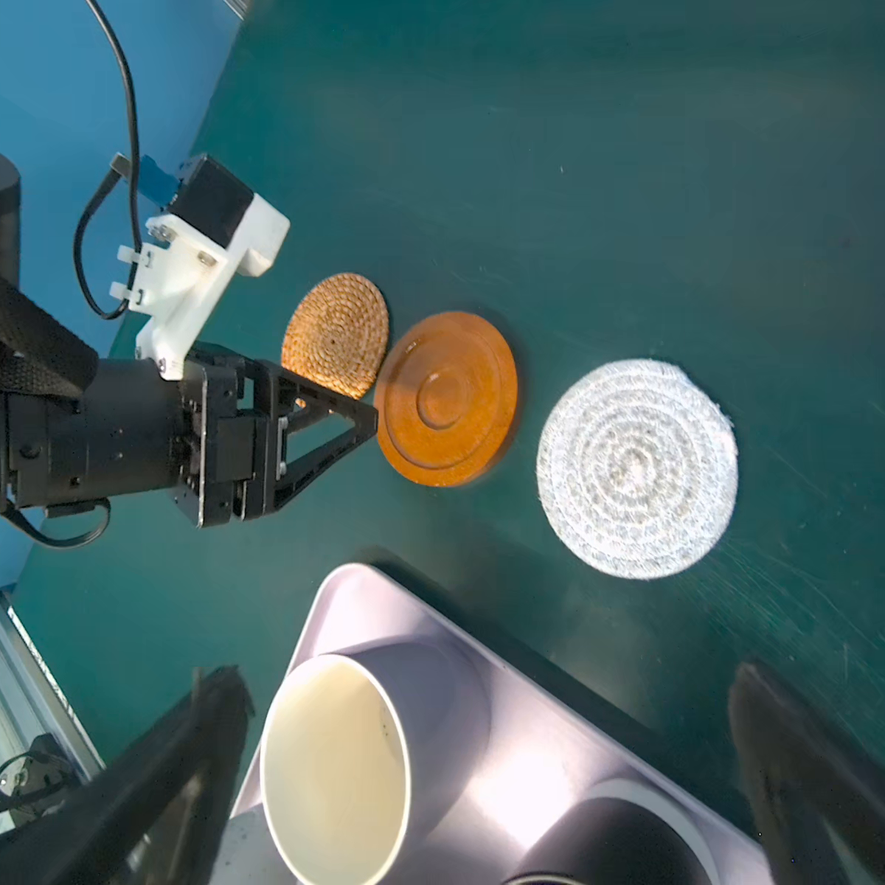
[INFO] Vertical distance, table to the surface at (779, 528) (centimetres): 0.0
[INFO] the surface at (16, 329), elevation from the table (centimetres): 21.6
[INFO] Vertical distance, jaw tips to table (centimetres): 18.8
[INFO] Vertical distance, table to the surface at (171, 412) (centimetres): 15.8
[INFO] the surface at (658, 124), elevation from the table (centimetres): 0.0
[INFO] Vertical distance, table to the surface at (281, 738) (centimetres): 7.9
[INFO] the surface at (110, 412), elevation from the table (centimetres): 17.8
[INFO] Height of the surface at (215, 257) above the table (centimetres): 16.1
